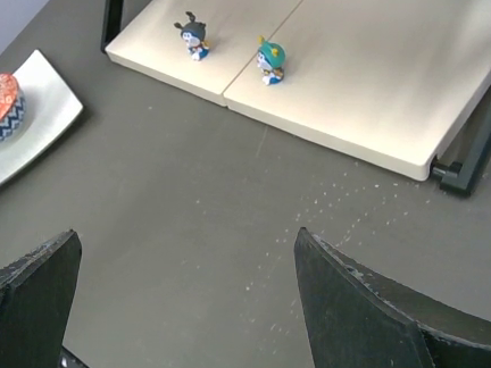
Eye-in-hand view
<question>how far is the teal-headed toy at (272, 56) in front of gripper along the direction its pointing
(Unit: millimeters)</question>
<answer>303 millimeters</answer>
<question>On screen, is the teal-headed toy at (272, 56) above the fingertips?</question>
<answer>yes</answer>
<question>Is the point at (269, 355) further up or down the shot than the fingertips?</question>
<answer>down</answer>
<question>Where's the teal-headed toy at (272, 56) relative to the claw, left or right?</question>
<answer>right</answer>
